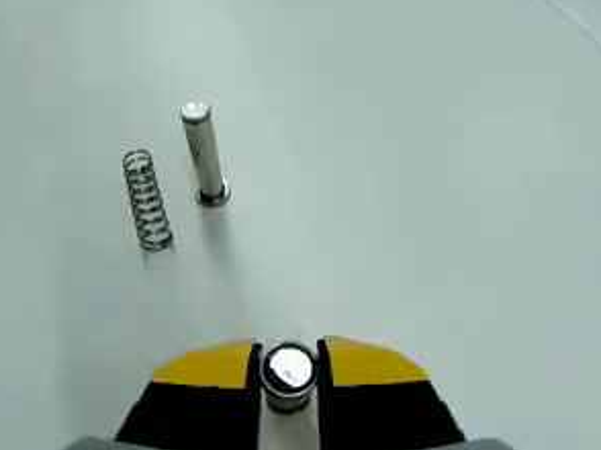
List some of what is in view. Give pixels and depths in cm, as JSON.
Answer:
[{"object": "spring-wrapped pin", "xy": [287, 375], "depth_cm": 11.2}, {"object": "bare pin", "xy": [203, 152], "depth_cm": 17.1}, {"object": "loose spring", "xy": [146, 201], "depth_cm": 19.0}, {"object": "white table", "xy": [491, 166], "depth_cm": 21.9}]

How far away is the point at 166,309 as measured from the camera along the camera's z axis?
0.174 metres

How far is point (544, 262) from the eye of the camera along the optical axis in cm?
18.9

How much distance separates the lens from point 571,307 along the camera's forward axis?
0.176m

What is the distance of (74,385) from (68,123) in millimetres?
154

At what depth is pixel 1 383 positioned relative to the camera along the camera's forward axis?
14.7cm

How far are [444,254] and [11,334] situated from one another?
201mm

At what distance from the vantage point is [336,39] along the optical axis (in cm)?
27.4

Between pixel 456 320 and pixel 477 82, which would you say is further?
pixel 477 82

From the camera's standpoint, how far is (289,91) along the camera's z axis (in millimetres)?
245

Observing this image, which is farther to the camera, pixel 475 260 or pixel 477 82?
pixel 477 82

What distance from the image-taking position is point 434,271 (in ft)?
0.615

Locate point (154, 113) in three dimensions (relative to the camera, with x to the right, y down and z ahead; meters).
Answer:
(-0.085, -0.062, 0.232)

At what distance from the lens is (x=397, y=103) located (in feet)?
0.794

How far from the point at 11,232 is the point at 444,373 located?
0.213 m

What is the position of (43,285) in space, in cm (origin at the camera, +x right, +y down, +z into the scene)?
(-11.7, 3.3, 17.4)

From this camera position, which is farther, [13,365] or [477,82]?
[477,82]

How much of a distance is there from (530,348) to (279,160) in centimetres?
15.3
